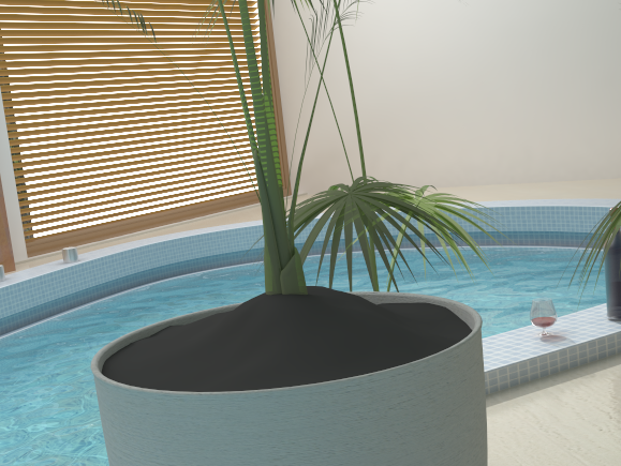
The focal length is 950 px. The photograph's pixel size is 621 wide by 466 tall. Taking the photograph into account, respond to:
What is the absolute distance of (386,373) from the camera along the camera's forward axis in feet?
4.36

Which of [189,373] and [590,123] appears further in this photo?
[590,123]

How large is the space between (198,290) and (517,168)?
4.29 m

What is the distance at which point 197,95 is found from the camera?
35.3 ft

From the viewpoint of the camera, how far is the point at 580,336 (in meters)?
3.52

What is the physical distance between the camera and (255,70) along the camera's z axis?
1.52 metres

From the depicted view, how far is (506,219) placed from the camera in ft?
25.2

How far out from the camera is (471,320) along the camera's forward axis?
5.34ft

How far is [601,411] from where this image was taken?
2.93 m

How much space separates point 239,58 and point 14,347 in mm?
6229

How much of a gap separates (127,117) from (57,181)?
4.00 feet

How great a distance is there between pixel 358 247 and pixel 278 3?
4.25 metres

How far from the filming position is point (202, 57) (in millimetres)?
10806

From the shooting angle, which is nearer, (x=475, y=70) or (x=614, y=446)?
(x=614, y=446)

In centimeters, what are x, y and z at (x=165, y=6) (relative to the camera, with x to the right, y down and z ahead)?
(-157, -245, 1037)

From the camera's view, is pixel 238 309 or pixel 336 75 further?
pixel 336 75

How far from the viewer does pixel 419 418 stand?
4.49 ft

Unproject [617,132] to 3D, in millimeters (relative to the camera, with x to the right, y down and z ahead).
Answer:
(3019, -990, 9473)

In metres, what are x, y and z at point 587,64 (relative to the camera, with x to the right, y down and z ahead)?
(2.73, -1.66, 9.52)

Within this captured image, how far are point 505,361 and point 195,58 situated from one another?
806 cm

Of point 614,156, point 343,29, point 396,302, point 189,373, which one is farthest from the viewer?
point 343,29

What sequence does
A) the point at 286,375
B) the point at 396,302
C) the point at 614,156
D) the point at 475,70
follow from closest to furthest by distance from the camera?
the point at 286,375 < the point at 396,302 < the point at 614,156 < the point at 475,70

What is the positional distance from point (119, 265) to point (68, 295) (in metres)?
0.54
